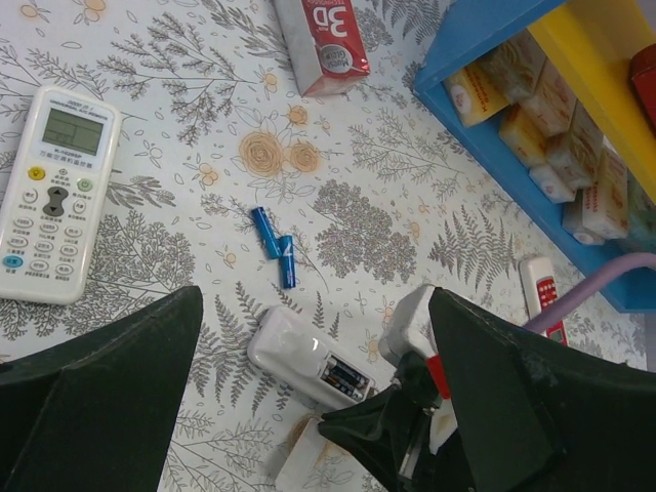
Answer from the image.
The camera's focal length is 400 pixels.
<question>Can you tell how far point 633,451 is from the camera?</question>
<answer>5.7 cm.</answer>
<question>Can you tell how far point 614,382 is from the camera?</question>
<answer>6.4 cm.</answer>
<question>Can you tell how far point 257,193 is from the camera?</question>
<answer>33.0 cm.</answer>
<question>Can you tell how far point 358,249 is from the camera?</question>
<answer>37.7 cm.</answer>
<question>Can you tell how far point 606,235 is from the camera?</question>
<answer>53.4 cm.</answer>
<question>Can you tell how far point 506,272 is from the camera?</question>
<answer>49.2 cm.</answer>
